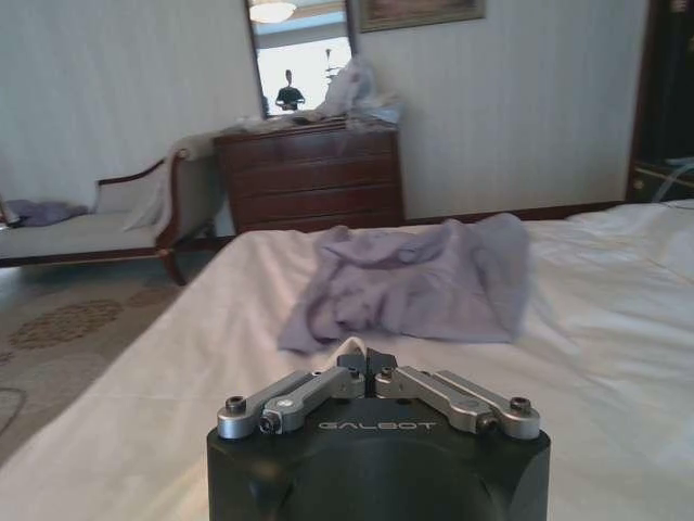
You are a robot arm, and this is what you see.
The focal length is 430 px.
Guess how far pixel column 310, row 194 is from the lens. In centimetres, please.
Maybe 273.0cm.
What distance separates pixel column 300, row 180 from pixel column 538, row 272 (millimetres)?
approx 2000mm
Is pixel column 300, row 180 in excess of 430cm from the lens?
No.
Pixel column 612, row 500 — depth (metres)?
Roughly 0.397m.
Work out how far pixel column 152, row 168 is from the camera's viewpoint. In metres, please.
I'd say 3.195m.
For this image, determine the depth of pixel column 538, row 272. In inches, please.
Its depth is about 35.6in.
